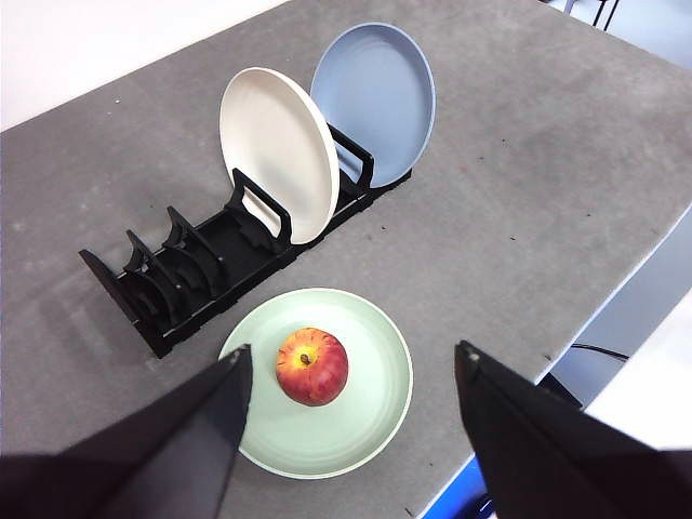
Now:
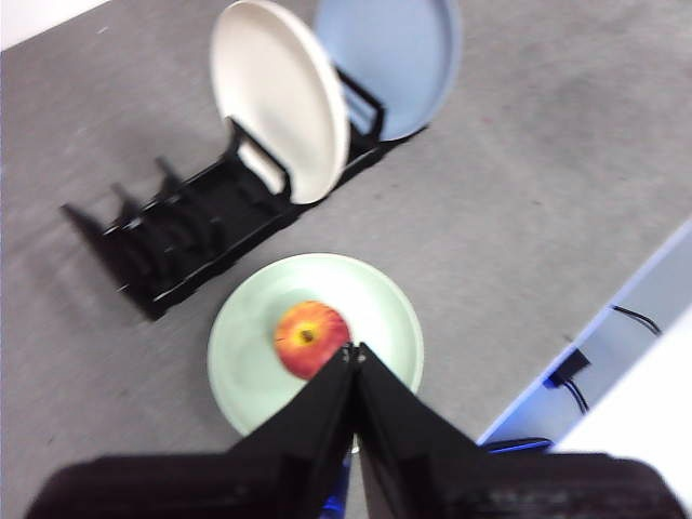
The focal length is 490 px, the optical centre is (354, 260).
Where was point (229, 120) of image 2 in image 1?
[234, 172]
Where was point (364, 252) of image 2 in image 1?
[357, 287]
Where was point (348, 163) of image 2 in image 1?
[340, 209]
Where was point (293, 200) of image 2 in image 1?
[291, 241]
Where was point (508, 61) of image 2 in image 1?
[480, 118]
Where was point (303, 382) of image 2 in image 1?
[302, 404]
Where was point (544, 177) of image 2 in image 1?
[518, 216]
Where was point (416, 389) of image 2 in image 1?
[408, 409]
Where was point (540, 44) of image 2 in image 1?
[507, 103]
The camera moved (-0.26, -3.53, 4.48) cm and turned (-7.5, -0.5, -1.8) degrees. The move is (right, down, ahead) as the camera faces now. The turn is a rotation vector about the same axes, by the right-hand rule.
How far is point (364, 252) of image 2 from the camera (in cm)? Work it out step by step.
In image 1: (357, 287)
Lens distortion: small
Corrected for the turn = (357, 287) rotated by (7.5, 0.5, 1.8) degrees = (361, 223)
Disparity in y = 223 - 252 = -29 px
Pixels from centre = 223 - 260 = -37 px
Depth = (focal length * move down - pixels from centre * move ahead) / disparity = (490 * (-3.53) - (-37) * 4.48) / (-29) = (-1729.7 - (-165.76)) / (-29) = -1563.94 / (-29) = 53.9 cm
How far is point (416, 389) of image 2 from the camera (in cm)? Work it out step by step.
In image 1: (408, 409)
Lens distortion: small
Corrected for the turn = (408, 409) rotated by (7.5, 0.5, 1.8) degrees = (407, 343)
Disparity in y = 343 - 389 = -46 px
Pixels from centre = 343 - 260 = 83 px
Depth = (focal length * move down - pixels from centre * move ahead) / disparity = (490 * (-3.53) - 83 * 4.48) / (-46) = (-1729.7 - 371.84) / (-46) = -2101.54 / (-46) = 45.7 cm
